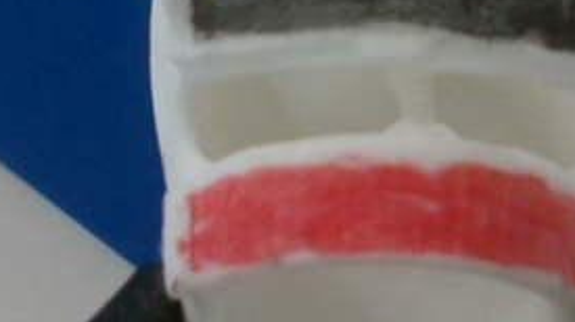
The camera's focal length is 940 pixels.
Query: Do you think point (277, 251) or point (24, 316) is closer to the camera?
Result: Point (277, 251), it seems.
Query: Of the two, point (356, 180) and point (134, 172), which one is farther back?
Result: Point (134, 172).
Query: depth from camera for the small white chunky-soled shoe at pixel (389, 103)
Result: Estimated at 0.091 meters.
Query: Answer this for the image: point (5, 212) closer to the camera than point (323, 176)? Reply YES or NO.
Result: NO
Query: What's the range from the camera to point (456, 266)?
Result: Somewhere near 0.087 meters.
